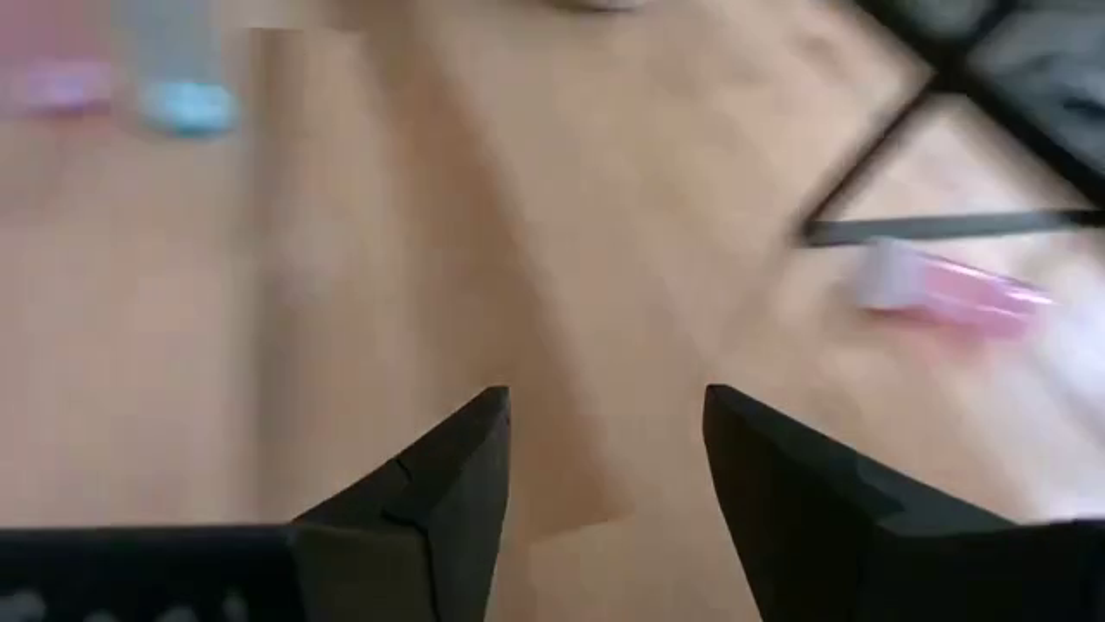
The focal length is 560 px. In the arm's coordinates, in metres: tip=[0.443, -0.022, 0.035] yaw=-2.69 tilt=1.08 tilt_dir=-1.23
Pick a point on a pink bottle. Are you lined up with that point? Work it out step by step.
Pink bottle: at (922, 285)
Where the gripper would land if it went straight down: (571, 496)
Offset right in the image ≈ 0.148 m
Offset up in the image ≈ 0.101 m
Image right, in the arm's axes = (cos(yaw), sin(yaw)) = (cos(-2.69), sin(-2.69)) = (-0.900, -0.436)
Image up, in the arm's axes = (-sin(yaw), cos(yaw)) = (0.436, -0.900)
Move = offset right * image right + offset up * image up = 0.148 * (-0.900, -0.436) + 0.101 * (0.436, -0.900) = (-0.089, -0.155) m
Goal = tip + move = (0.443, -0.022) + (-0.089, -0.155) = (0.354, -0.177) m
Distance to move = sqrt((-0.089)^2 + (-0.155)^2) = 0.179 m
Lined up (within 0.02 m)? 0.179 >= 0.02, so no
